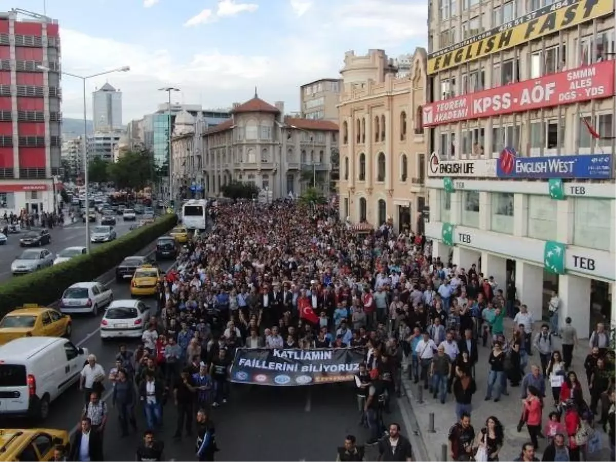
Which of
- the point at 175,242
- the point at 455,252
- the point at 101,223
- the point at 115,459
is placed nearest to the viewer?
the point at 115,459

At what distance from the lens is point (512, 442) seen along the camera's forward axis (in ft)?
44.4

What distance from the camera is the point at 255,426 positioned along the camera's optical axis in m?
14.6

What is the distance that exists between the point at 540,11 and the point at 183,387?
18.7 metres

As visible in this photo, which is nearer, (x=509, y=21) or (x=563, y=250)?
(x=563, y=250)

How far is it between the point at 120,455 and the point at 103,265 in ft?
77.5

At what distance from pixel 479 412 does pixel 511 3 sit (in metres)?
18.4

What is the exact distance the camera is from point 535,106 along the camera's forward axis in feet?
83.3

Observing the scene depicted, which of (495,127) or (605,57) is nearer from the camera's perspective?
(605,57)

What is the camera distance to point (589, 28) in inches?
902

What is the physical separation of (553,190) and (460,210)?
26.6 ft

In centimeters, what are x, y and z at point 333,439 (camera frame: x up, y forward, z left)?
(-402, 1384, -49)

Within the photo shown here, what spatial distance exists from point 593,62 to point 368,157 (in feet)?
107

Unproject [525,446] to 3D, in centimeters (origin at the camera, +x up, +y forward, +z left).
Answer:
(-291, 970, -294)

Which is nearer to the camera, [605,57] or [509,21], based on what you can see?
[605,57]

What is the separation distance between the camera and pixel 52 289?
1089 inches

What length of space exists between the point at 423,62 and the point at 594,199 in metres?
24.4

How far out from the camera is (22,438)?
10.7 meters

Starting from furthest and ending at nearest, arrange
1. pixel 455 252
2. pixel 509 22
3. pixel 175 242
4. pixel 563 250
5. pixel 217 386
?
pixel 175 242
pixel 455 252
pixel 509 22
pixel 563 250
pixel 217 386

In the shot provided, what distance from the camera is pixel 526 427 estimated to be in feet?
45.8

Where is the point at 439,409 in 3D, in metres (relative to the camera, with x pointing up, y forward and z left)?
(-3.87, 15.60, -2.86)

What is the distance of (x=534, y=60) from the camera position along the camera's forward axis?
85.8 ft

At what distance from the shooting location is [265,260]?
3069 cm
